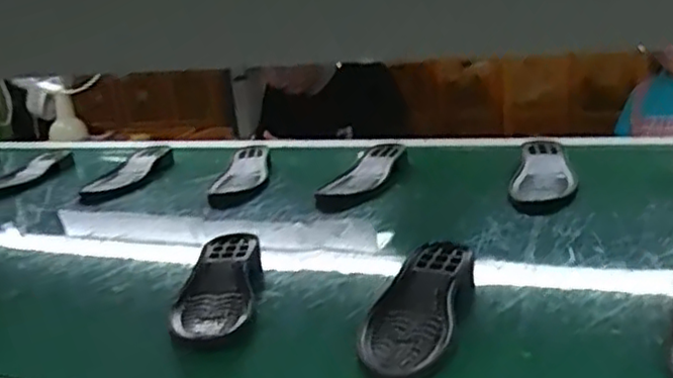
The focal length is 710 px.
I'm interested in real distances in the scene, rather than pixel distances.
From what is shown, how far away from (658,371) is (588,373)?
49 mm

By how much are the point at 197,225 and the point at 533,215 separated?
0.829m

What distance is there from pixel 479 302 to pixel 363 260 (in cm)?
76.2

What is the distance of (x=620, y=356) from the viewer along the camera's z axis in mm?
541

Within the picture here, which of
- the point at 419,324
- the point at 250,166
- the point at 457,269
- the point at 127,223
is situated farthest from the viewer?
the point at 127,223

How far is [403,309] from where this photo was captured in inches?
24.38

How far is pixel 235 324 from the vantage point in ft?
2.066

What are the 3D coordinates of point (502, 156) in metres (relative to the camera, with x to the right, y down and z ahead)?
(0.249, -0.049, 1.067)

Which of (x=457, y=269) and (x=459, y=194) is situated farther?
(x=459, y=194)

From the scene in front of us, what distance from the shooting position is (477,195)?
1031 millimetres

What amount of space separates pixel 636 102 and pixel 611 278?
538 millimetres

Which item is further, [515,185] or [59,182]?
[59,182]

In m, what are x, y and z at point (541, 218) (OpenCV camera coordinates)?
(0.239, 0.035, 0.832)

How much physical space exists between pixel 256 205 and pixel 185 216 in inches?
17.05

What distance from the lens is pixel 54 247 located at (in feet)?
6.168

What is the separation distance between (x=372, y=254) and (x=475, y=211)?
1.380ft

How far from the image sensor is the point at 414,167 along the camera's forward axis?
1.048 m

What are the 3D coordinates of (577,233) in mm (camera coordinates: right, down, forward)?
(262, 49, 773)

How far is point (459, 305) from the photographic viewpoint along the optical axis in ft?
2.083

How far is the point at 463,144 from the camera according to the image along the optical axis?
1092mm

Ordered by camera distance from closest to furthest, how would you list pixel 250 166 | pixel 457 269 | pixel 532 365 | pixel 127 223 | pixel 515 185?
1. pixel 532 365
2. pixel 457 269
3. pixel 515 185
4. pixel 250 166
5. pixel 127 223

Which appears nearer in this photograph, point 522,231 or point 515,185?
point 522,231

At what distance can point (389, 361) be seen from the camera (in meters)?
0.556
